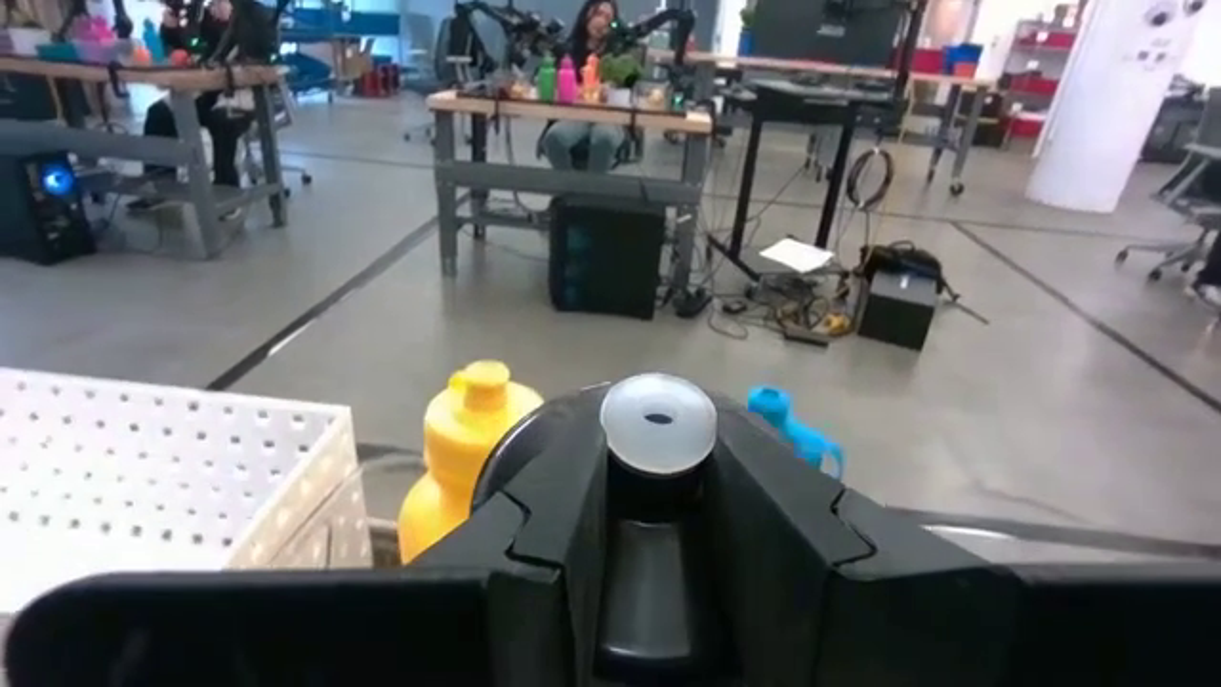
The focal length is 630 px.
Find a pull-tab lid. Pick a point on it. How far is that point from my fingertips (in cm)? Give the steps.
Where the fingertips would meet: at (667, 444), depth ~ 10.9 cm
Pull-tab lid: at (659, 411), depth ~ 10.0 cm
Forward = object depth - fingertip depth = 10.0 - 10.9 = -0.9 cm
Right of the fingertips ~ -0.2 cm
Down from the fingertips ~ -0.7 cm
Distance = sqrt(forward**2 + right**2 + down**2) = sqrt((-0.9)**2 + (-0.2)**2 + (-0.7)**2) = 1.2 cm
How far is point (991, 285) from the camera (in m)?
3.588
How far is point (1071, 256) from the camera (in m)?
4.192
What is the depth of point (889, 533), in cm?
6.5
